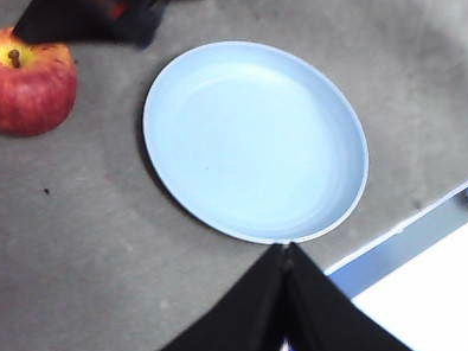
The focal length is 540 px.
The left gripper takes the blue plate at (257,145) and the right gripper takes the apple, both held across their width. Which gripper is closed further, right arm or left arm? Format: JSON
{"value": "right arm"}
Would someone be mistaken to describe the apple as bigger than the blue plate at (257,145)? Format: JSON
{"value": "yes"}
